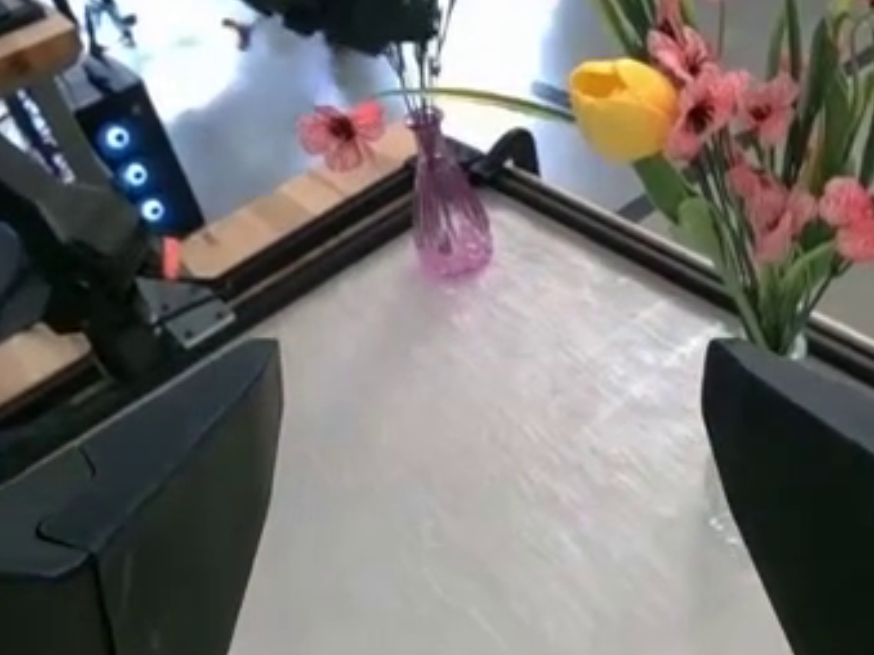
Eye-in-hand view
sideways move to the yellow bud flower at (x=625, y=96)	5 cm to the right.
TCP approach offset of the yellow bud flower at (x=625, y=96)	18 cm.
